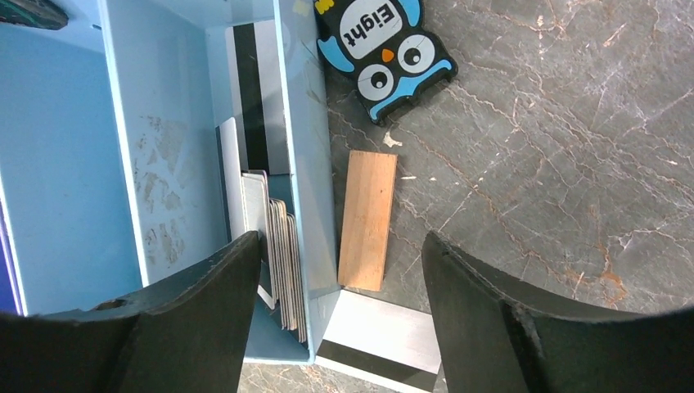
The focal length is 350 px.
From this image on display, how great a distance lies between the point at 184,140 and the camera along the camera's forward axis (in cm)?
18.1

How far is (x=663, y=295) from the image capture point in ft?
0.579

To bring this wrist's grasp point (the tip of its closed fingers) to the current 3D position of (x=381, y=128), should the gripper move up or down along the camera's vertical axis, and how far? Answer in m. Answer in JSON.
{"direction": "up", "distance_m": 0.055}

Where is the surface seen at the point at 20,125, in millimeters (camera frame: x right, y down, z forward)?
(-163, -36, 176)

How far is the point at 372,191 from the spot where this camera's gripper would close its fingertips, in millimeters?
45

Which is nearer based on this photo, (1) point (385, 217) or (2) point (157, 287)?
(2) point (157, 287)

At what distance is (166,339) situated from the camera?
72 mm

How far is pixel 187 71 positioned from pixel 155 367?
16.2cm

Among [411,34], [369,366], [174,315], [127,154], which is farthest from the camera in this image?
[369,366]

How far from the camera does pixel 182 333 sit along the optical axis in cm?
7.8

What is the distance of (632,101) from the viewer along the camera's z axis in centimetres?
16.8

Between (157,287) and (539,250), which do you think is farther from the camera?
(539,250)

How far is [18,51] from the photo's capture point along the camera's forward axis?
0.175m

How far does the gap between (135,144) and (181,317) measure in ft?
0.333

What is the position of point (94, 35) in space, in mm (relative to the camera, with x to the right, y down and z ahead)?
(-139, -90, 194)

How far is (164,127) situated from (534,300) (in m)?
0.166

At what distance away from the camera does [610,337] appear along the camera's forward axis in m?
0.046

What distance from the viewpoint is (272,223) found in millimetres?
152

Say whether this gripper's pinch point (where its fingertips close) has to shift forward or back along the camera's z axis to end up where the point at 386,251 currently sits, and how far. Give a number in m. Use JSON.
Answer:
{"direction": "forward", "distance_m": 0.054}

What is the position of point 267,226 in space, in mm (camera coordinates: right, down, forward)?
(-34, 12, 152)

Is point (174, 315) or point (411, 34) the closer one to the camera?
point (174, 315)

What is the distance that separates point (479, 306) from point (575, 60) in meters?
0.147

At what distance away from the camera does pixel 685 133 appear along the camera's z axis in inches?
6.49

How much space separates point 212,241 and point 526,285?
164 millimetres

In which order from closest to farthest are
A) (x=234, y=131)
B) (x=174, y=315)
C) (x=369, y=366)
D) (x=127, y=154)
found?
(x=174, y=315) → (x=127, y=154) → (x=234, y=131) → (x=369, y=366)

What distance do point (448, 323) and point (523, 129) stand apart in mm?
115

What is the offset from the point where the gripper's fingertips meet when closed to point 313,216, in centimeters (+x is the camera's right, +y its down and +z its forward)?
(-1.3, -0.8, 0.7)
